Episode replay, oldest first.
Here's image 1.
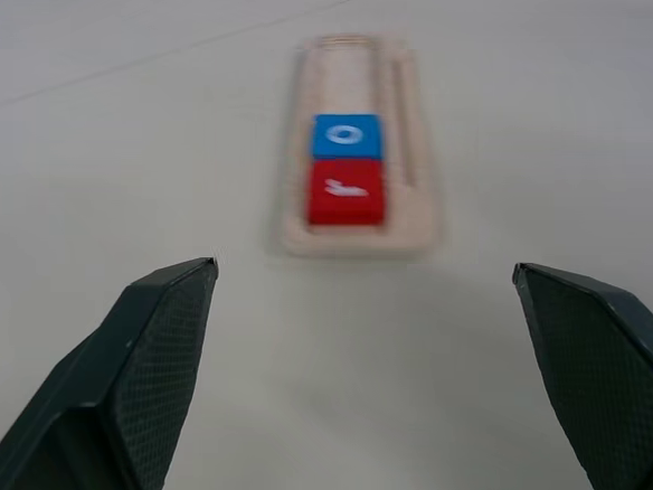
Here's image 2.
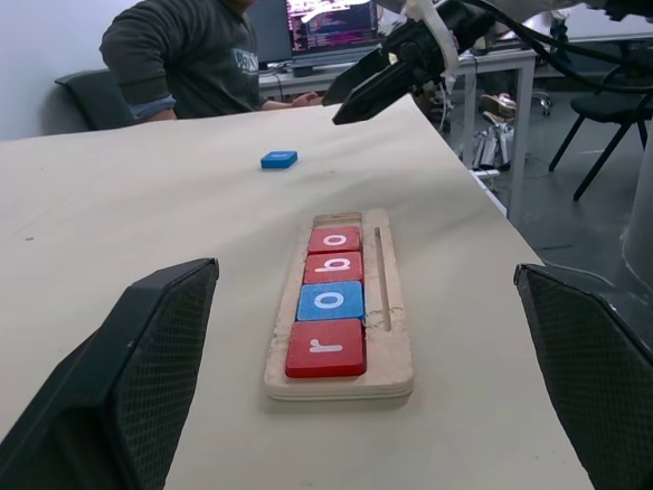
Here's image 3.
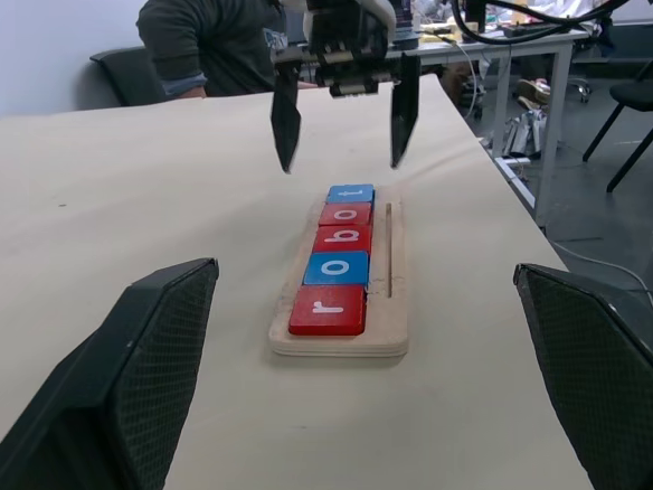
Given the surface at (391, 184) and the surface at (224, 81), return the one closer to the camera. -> the surface at (391, 184)
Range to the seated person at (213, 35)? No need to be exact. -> about 41 in
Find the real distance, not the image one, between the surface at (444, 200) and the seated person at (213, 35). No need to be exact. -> about 37 in
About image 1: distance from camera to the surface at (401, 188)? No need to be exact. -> about 8 in
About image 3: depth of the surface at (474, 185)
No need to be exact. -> about 13 in
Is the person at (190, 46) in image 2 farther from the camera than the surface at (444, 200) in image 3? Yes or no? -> yes
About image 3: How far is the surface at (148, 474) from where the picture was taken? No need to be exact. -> about 3 in
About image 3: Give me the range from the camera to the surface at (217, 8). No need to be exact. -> about 39 in
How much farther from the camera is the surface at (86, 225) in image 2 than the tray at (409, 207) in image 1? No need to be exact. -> 7 in
